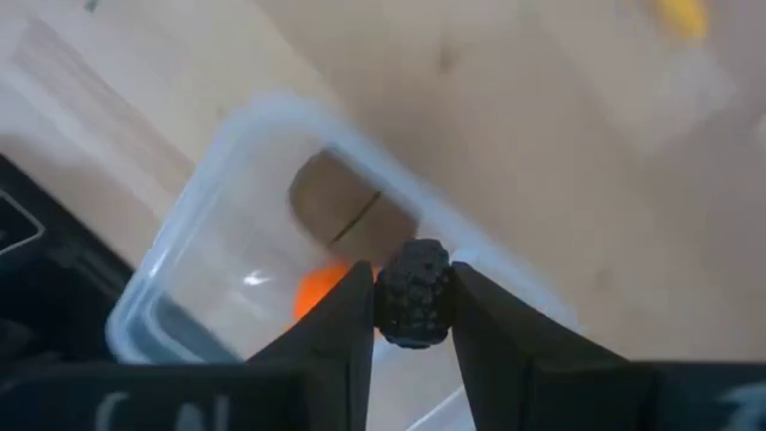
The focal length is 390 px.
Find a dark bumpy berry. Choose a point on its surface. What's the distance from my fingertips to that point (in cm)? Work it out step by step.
Where the fingertips would meet: pixel (421, 284), depth ~ 10.9 cm
Dark bumpy berry: pixel (414, 291), depth ~ 10.0 cm
Forward = object depth - fingertip depth = 10.0 - 10.9 = -0.9 cm
Right of the fingertips ~ -0.3 cm
Down from the fingertips ~ 0.0 cm
Straight-line distance = sqrt(forward**2 + right**2 + down**2) = sqrt((-0.9)**2 + (-0.3)**2 + 0.0**2) = 0.9 cm
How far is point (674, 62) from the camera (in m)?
0.180
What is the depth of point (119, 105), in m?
0.220
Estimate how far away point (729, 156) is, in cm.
19.1
